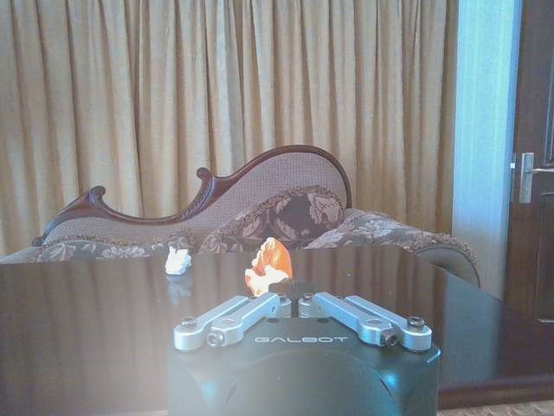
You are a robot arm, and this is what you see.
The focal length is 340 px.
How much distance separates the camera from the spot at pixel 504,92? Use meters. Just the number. 1.67
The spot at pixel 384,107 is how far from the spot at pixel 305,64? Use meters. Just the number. 0.66
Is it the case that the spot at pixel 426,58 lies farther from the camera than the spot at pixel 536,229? Yes.
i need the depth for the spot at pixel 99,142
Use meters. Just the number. 2.27
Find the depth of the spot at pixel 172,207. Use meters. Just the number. 2.36
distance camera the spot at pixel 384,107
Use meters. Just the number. 2.47
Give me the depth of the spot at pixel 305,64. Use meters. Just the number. 2.37
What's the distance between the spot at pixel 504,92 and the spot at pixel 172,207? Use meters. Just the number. 2.05
